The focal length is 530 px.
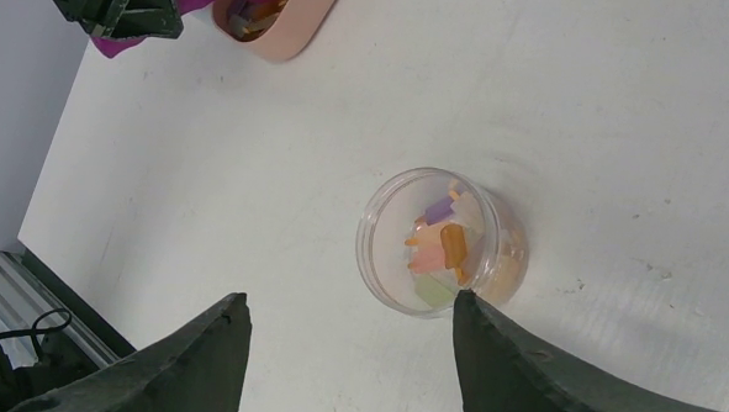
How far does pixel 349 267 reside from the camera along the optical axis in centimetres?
38.5

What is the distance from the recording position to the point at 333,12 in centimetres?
45.2

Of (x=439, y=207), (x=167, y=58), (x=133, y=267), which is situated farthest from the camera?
(x=167, y=58)

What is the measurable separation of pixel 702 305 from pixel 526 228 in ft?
0.322

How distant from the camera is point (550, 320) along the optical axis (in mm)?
301

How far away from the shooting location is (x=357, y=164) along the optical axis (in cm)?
40.2

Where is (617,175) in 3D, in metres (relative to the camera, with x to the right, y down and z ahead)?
(0.141, -0.016, 0.300)

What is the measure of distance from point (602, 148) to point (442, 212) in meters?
0.102

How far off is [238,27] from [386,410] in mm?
339

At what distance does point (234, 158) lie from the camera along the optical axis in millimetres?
480

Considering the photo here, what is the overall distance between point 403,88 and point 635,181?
17.3 cm

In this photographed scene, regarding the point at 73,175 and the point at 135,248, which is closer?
the point at 135,248

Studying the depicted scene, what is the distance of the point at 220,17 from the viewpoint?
477mm

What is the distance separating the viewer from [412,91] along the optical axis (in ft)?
1.281

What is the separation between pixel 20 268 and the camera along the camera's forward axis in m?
0.677

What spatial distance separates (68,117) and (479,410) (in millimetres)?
711

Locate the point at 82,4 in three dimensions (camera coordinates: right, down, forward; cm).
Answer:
(-17.2, -12.2, 32.6)

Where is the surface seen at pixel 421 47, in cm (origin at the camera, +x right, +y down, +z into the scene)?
(4.1, -11.4, 39.5)

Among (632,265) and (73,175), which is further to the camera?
(73,175)

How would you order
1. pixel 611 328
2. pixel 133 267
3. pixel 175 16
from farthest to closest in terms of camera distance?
pixel 133 267 > pixel 175 16 > pixel 611 328

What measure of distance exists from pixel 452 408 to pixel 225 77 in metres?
0.365

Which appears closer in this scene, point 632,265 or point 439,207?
point 632,265

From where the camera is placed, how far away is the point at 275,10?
45.6 centimetres
